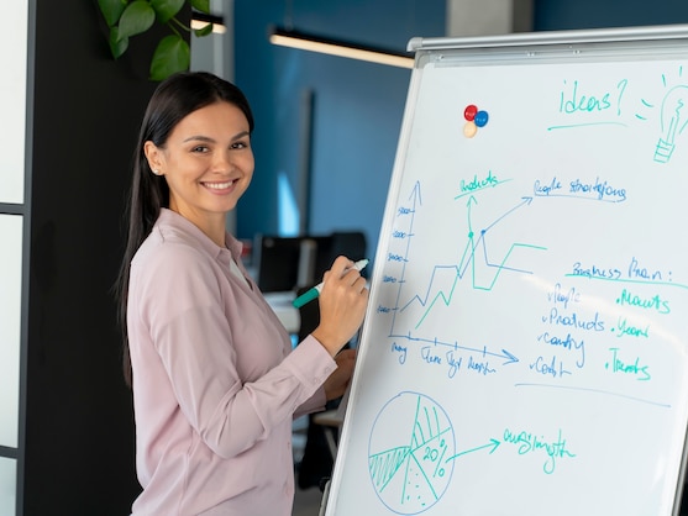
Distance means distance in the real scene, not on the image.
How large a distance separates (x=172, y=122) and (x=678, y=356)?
3.11 feet

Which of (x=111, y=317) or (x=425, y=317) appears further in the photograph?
(x=111, y=317)

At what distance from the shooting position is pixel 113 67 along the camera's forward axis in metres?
2.60

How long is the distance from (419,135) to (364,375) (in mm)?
488

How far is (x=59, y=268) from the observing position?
2.48m

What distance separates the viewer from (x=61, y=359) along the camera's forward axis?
2498mm

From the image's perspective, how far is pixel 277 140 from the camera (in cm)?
883

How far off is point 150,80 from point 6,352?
0.79 metres

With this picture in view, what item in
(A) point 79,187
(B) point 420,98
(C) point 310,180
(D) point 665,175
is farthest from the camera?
(C) point 310,180

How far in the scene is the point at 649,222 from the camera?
1.72m

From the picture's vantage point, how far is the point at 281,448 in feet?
6.34

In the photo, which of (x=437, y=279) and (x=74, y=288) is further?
(x=74, y=288)

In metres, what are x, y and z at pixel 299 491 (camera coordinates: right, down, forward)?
(-0.21, 1.11, 4.94)

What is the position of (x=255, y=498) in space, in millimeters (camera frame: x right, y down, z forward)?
(-160, 433, 1875)

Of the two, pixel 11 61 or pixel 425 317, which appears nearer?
pixel 425 317

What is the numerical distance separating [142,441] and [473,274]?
0.67 meters

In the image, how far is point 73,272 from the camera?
99.0 inches

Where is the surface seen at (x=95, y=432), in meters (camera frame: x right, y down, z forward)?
(-0.63, 0.44, 2.63)

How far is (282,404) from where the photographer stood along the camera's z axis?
175 cm

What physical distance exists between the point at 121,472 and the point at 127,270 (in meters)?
0.94

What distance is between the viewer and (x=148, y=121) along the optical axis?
1.90 m

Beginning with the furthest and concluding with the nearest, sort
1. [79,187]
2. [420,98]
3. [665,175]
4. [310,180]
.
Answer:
[310,180], [79,187], [420,98], [665,175]

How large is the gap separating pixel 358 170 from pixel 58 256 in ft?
19.3
